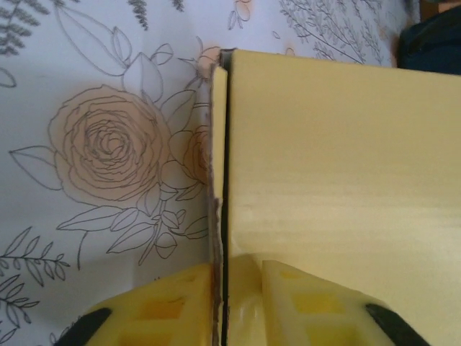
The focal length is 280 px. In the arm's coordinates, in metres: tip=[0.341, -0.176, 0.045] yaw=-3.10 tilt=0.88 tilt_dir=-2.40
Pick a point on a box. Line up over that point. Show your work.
Box: pixel (338, 158)
Going straight down, the gripper lands at: (238, 276)
Error right in the image ≈ 0.030 m
Error up in the image ≈ 0.039 m
Image right, in the arm's axes = (cos(yaw), sin(yaw)) = (cos(-3.10), sin(-3.10)) = (-0.999, -0.042)
Image up, in the arm's axes = (-sin(yaw), cos(yaw)) = (0.042, -0.999)
Move = error right × image right + error up × image up = 0.030 × (-0.999, -0.042) + 0.039 × (0.042, -0.999) = (-0.028, -0.040) m
New position = tip + move = (0.341, -0.176) + (-0.028, -0.040) = (0.313, -0.216) m
Length of the move = √((-0.028)² + (-0.040)²) = 0.049 m
Lined up before the move (within 0.02 m)? 0.049 ≥ 0.02, so no
